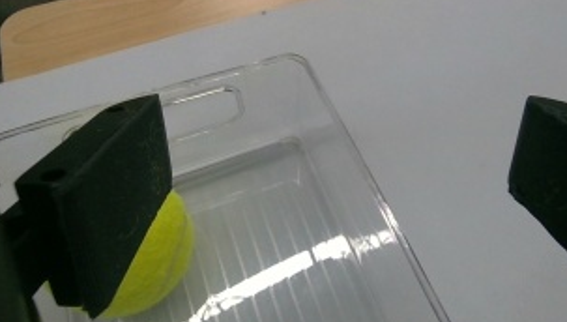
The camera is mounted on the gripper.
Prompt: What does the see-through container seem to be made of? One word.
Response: Plastic

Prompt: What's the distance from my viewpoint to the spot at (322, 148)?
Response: It's roughly 252 millimetres from the lens.

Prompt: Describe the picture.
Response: Two dark gripper fingers are above a white surface, with a yellow-green ball in a clear container partly hidden behind the left finger.

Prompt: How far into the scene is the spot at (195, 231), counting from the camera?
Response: Approximately 236 millimetres.

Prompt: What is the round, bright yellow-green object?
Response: A tennis ball

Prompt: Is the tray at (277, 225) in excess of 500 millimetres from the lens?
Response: no

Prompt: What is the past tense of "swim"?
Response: Swam

